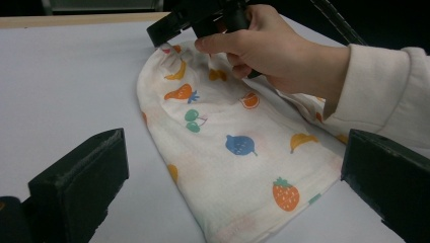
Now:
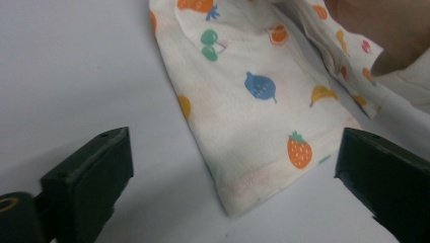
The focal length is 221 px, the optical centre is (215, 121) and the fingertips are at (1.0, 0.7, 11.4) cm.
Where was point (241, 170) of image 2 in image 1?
[226, 219]
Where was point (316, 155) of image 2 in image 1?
[305, 196]
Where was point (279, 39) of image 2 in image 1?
[252, 104]
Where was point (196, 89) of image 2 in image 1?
[182, 157]
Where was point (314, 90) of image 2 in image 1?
[293, 138]
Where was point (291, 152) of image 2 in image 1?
[277, 196]
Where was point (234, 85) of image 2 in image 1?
[216, 148]
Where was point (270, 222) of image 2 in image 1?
out of view
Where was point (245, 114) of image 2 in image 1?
[229, 170]
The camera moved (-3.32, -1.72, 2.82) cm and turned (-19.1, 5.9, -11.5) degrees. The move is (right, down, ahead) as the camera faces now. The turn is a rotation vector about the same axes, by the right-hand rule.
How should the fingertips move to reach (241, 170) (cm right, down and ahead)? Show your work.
Match in image 1: (226, 219)
Lens distortion: small
Without the rotation = (226, 219) rotated by (19.1, -5.9, 11.5) degrees = (192, 138)
Shift in x = 192 − 241 = -49 px
Pixels from centre = 192 − 215 = -23 px
Depth = (focal length × move right − pixels from centre × move ahead) ÷ shift = (221 × (-3.32) − (-23) × 2.82) ÷ (-49) = (-733.72 − (-64.86)) ÷ (-49) = -668.86 ÷ (-49) = 13.7 cm
Right of the camera = (x − centre x) × depth ÷ focal length = (241 − 215) × 13.7 ÷ 221 = 1.6 cm
Down from the camera = (y − centre y) × depth ÷ focal length = (170 − 121) × 13.7 ÷ 221 = 3.0 cm
From the fingertips = (right, down, depth) − fingertips = (1.6, 3.0, 13.7) − (1.0, 0.7, 11.4) = (0.6, 2.3, 2.3) cm
If I closed now, would that point be between the fingertips? no
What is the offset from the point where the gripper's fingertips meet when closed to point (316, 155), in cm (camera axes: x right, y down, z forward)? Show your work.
Match in image 1: (305, 196)
Lens distortion: small
Without the rotation = (305, 196) rotated by (19.1, -5.9, 11.5) degrees = (267, 131)
Shift in x = 267 − 316 = -49 px
Pixels from centre = 267 − 215 = 52 px
Depth = (focal length × move right − pixels from centre × move ahead) ÷ shift = (221 × (-3.32) − 52 × 2.82) ÷ (-49) = (-733.72 − 146.64) ÷ (-49) = -880.36 ÷ (-49) = 18.0 cm
Right of the camera = (x − centre x) × depth ÷ focal length = (316 − 215) × 18.0 ÷ 221 = 8.2 cm
Down from the camera = (y − centre y) × depth ÷ focal length = (155 − 121) × 18.0 ÷ 221 = 2.8 cm
From the fingertips = (right, down, depth) − fingertips = (8.2, 2.8, 18.0) − (1.0, 0.7, 11.4) = (7.2, 2.1, 6.6) cm
If I closed now, would that point be between the fingertips? no
